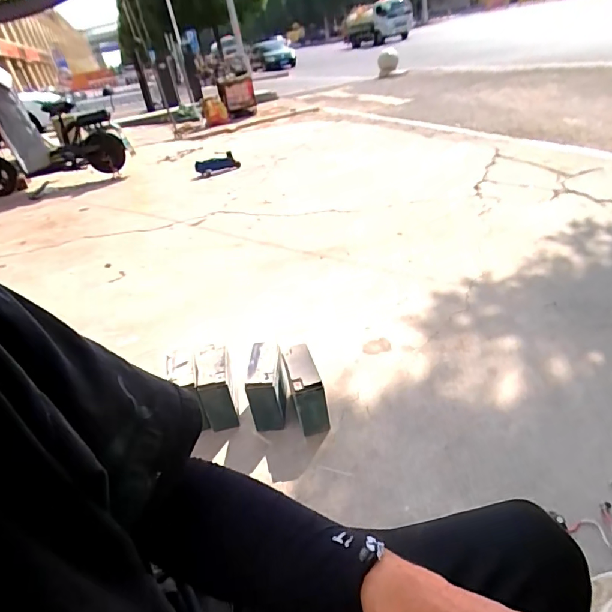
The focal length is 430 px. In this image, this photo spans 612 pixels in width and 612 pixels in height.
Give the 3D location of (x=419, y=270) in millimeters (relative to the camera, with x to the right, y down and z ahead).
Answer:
(459, -142, 1746)

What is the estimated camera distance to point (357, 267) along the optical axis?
1.860 metres

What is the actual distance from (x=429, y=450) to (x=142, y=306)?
1.325 metres

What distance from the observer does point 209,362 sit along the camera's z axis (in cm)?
115.6

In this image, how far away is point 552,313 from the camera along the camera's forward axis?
1.420 metres

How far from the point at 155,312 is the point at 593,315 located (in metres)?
1.602

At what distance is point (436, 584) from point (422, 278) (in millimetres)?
1485

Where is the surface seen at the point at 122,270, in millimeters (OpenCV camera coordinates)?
(-854, -164, 2018)

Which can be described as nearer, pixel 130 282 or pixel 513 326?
pixel 513 326

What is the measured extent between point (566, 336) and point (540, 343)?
8.2 centimetres

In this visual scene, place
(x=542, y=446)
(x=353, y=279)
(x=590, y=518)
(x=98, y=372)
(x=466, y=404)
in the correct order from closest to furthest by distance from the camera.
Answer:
(x=98, y=372) → (x=590, y=518) → (x=542, y=446) → (x=466, y=404) → (x=353, y=279)

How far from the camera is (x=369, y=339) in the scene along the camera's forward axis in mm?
1434

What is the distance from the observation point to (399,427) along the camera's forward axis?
1.107 metres

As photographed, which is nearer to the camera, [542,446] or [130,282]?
[542,446]

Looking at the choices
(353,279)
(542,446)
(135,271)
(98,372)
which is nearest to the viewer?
(98,372)

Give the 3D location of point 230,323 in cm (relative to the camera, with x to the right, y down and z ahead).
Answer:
(-30.4, 6.9, 173.6)

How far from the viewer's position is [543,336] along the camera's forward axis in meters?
1.346

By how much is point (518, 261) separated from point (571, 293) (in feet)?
0.997

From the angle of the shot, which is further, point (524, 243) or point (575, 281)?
point (524, 243)

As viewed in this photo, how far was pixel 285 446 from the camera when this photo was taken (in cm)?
110.6

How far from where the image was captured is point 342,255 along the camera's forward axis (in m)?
1.980

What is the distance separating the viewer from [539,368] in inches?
47.63

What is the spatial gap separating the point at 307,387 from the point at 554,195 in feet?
6.673
